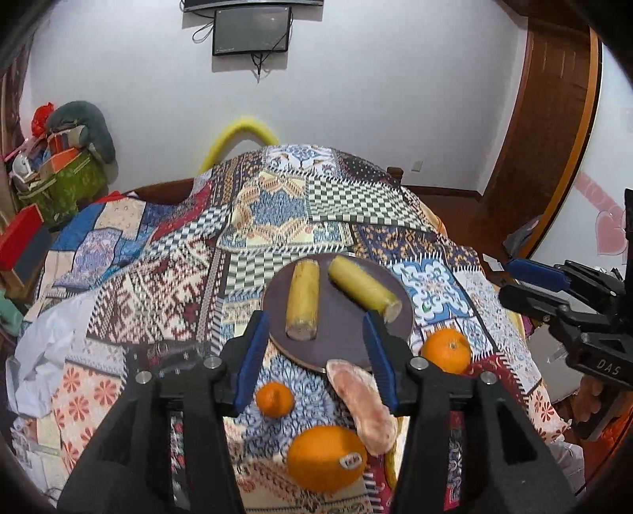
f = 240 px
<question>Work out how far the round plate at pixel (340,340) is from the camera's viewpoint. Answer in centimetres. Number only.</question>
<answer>28</answer>
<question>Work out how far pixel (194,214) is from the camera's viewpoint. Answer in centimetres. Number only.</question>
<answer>51</answer>
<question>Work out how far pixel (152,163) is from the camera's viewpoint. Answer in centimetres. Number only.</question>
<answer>119</answer>
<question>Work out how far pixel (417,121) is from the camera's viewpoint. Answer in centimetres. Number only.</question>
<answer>141</answer>
